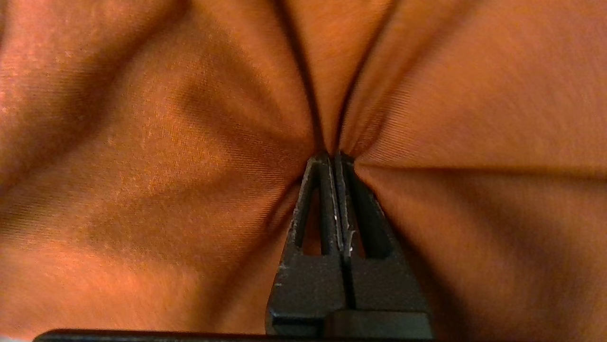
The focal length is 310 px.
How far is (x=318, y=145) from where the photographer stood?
120 mm
